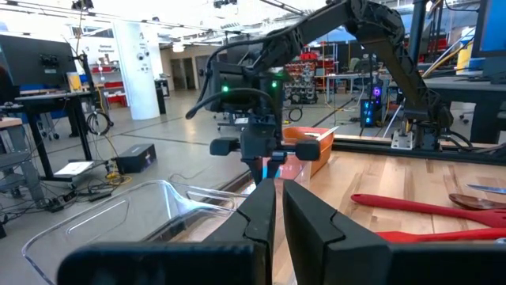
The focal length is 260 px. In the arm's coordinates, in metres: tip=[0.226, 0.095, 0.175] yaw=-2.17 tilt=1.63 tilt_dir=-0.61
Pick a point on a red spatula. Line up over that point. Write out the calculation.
Red spatula: at (491, 218)
Going straight down, the gripper lands: below the image
Offset right in the image ≈ 0.268 m
Offset up in the image ≈ 0.173 m
Image right, in the arm's axes = (cos(yaw), sin(yaw)) = (cos(-2.17), sin(-2.17)) = (-0.564, -0.826)
Image up, in the arm's axes = (-sin(yaw), cos(yaw)) = (0.826, -0.564)
Move = offset right × image right + offset up × image up = 0.268 × (-0.564, -0.826) + 0.173 × (0.826, -0.564) = (-0.008, -0.319) m
New position = tip + move = (0.226, 0.095) + (-0.008, -0.319) = (0.218, -0.224) m
Length of the move = √((-0.008)² + (-0.319)²) = 0.319 m
Lined up already (within 0.02 m)? 0.319 ≥ 0.02, so no
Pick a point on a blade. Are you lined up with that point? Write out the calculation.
Blade: at (485, 188)
Going straight down, the gripper lands: below the image
Offset right in the image ≈ 0.312 m
Offset up in the image ≈ 0.234 m
Image right, in the arm's axes = (cos(yaw), sin(yaw)) = (cos(-2.17), sin(-2.17)) = (-0.564, -0.826)
Image up, in the arm's axes = (-sin(yaw), cos(yaw)) = (0.826, -0.564)
Move = offset right × image right + offset up × image up = 0.312 × (-0.564, -0.826) + 0.234 × (0.826, -0.564) = (0.017, -0.390) m
New position = tip + move = (0.226, 0.095) + (0.017, -0.390) = (0.243, -0.295) m
Length of the move = √(0.017² + (-0.390)²) = 0.390 m
Lined up (within 0.02 m)? 0.390 ≥ 0.02, so no
